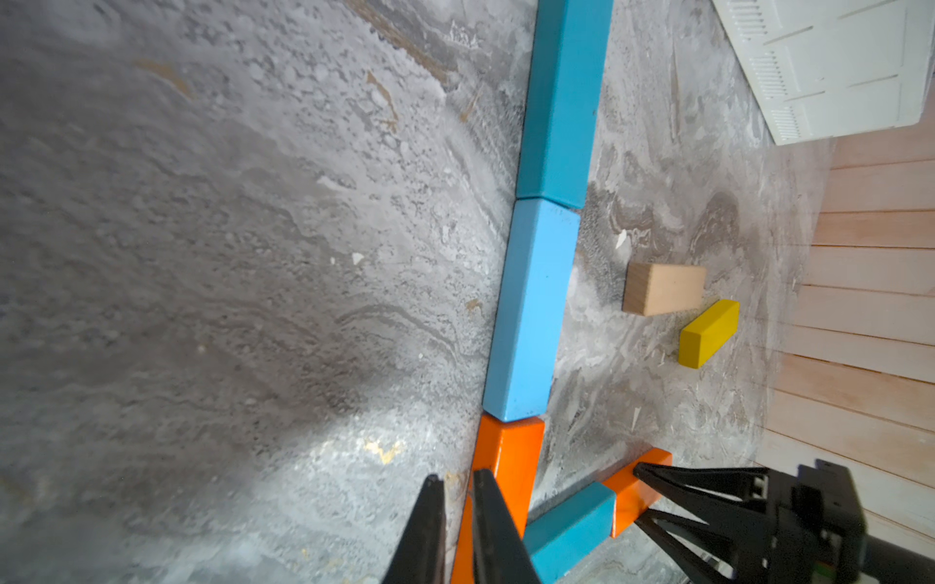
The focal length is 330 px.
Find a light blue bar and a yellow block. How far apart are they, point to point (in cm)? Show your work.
Light blue bar: at (543, 229), depth ≈ 13.0 cm
Yellow block: at (709, 331), depth ≈ 26.8 cm
Difference in the image plane ≈ 17.9 cm
Depth difference = 26.8 - 13.0 = 13.8 cm
Straight-line distance = sqrt(difference in the image plane^2 + depth difference^2) = sqrt(17.9^2 + 13.8^2) = 22.6 cm
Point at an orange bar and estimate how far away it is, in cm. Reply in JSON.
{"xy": [634, 495], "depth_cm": 23.3}
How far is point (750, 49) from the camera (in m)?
0.237
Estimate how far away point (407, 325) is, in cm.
11.7
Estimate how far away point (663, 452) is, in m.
0.272
